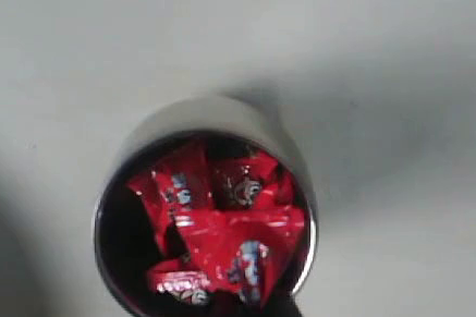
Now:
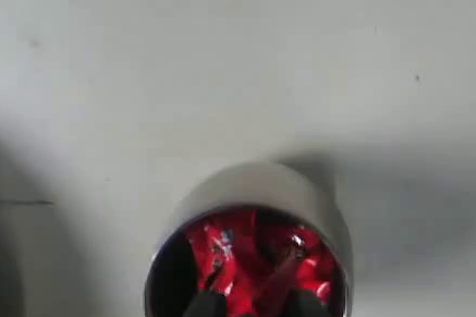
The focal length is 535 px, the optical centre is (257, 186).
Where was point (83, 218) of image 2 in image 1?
[14, 194]
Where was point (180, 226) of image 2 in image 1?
[121, 169]
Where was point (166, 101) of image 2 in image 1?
[83, 51]
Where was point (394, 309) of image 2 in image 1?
[359, 233]
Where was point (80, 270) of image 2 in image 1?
[22, 252]
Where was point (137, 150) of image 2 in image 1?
[62, 110]
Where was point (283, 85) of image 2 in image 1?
[209, 14]
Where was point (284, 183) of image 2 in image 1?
[228, 112]
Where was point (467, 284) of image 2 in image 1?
[427, 195]
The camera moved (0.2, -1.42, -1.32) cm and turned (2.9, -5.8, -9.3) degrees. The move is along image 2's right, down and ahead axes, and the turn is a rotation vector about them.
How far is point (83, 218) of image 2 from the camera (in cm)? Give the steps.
Same point in image 1: (14, 194)
Lens distortion: small
With the camera's turn undone = (14, 194) rotated by (-2.9, 5.8, 9.3) degrees = (76, 187)
Parallax in y = 187 - 218 = -31 px
Pixels from centre = 187 - 186 = 1 px
Depth = (focal length · move down - pixels from centre · move ahead) / parallax = (535 · (-1.42) - 1 · (-1.32)) / (-31) = (-759.7 - (-1.32)) / (-31) = -758.38 / (-31) = 24.5 cm
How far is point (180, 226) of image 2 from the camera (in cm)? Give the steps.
Same point in image 1: (121, 169)
Lens distortion: small
With the camera's turn undone = (121, 169) rotated by (-2.9, 5.8, 9.3) degrees = (180, 179)
Parallax in y = 179 - 226 = -47 px
Pixels from centre = 179 - 186 = -7 px
Depth = (focal length · move down - pixels from centre · move ahead) / parallax = (535 · (-1.42) - (-7) · (-1.32)) / (-47) = (-759.7 - 9.24) / (-47) = -768.94 / (-47) = 16.4 cm
